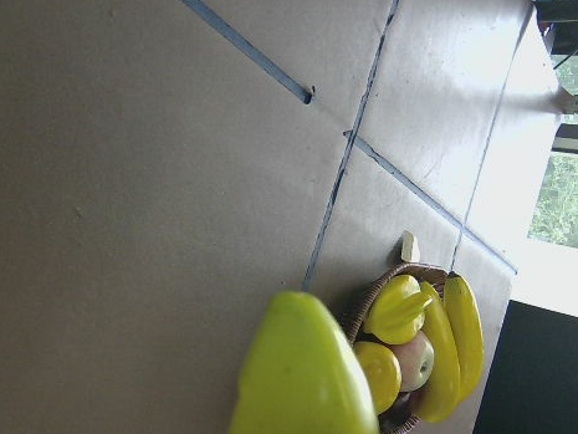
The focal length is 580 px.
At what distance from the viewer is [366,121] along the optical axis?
62.7 cm

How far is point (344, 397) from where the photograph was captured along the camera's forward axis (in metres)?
0.132

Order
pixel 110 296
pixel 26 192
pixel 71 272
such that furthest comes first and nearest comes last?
pixel 110 296 → pixel 71 272 → pixel 26 192

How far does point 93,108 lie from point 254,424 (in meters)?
0.272

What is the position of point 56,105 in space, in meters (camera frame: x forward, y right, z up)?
(0.332, -0.137, 0.066)

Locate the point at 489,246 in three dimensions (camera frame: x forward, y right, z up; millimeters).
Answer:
(1069, 360, -54)

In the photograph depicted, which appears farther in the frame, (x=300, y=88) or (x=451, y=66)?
(x=451, y=66)

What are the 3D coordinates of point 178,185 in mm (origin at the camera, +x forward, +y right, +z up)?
(424, -82, 23)

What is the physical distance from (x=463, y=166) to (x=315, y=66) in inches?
16.94

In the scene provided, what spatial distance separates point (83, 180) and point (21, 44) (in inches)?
3.52

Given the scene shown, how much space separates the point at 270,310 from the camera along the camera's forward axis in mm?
157

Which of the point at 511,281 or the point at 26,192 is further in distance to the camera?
the point at 511,281

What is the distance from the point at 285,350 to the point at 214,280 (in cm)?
34.6

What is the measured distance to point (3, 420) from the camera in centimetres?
34.4

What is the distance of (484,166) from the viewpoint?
0.965 metres

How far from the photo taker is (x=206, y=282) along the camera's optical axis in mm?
471

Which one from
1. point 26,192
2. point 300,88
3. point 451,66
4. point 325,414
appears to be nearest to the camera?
point 325,414

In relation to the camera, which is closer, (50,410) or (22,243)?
(22,243)

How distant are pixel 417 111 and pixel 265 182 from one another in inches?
11.73

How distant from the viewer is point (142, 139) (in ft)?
1.275

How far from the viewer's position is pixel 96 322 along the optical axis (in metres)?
0.388

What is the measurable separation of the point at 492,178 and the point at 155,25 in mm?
771

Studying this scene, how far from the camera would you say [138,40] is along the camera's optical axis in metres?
0.370
